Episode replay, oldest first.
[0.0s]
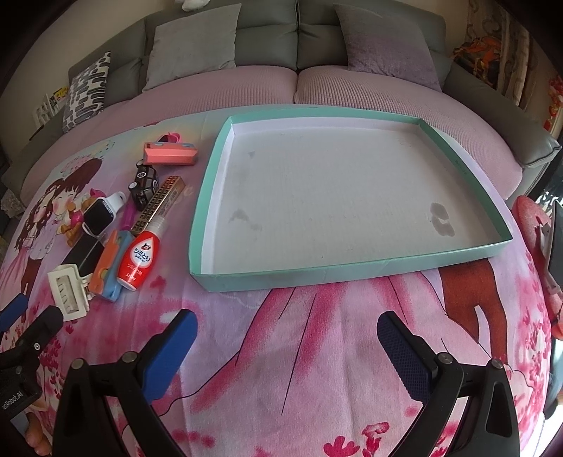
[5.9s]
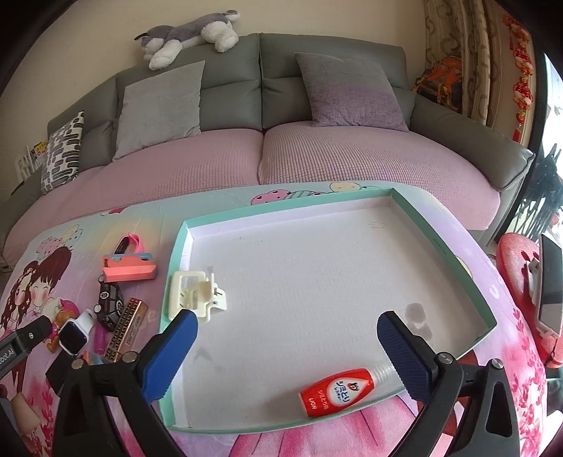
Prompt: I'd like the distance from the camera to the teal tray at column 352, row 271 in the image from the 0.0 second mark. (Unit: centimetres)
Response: 13.4cm or so.

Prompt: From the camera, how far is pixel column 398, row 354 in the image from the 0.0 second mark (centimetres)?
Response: It's about 8.1cm away.

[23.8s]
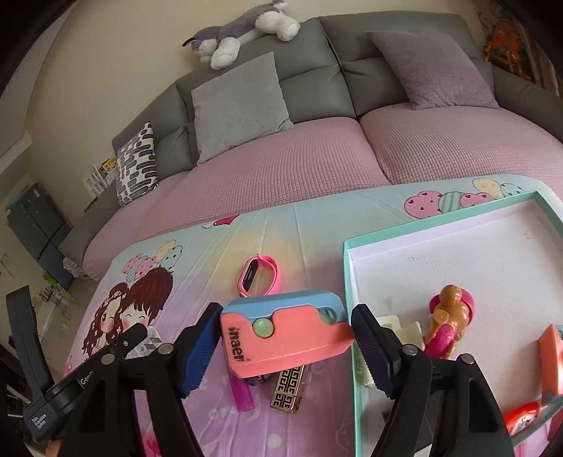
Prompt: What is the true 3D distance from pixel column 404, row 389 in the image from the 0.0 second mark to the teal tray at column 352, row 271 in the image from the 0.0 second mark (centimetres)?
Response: Straight line: 9.4cm.

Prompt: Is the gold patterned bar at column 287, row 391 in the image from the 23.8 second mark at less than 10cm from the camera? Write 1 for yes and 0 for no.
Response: 0

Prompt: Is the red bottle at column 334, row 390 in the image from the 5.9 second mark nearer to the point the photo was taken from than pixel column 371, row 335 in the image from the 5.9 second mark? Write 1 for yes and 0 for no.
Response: 1

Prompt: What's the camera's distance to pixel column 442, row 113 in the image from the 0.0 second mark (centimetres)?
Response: I'd estimate 37.5cm.

